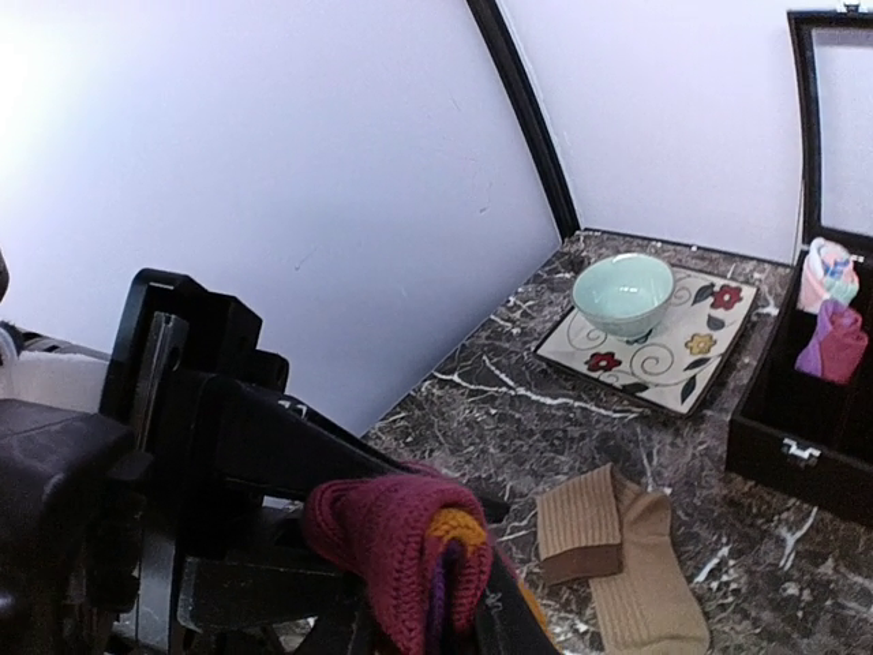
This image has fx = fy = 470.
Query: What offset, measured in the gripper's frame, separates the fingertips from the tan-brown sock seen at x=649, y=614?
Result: The fingertips need to go 171 millimeters to the right, 229 millimeters down and 98 millimeters forward.
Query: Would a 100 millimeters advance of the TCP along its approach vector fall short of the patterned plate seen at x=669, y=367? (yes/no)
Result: Yes
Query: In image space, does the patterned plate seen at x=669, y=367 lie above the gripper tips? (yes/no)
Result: Yes.
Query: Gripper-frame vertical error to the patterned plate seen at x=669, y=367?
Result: The gripper's vertical error to the patterned plate seen at x=669, y=367, expressed in its own frame, is 140 millimeters down.
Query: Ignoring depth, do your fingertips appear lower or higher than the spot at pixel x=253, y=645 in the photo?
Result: The fingertips are higher in the photo.
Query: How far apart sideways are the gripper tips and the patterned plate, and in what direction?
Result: Around 255 millimeters to the right.
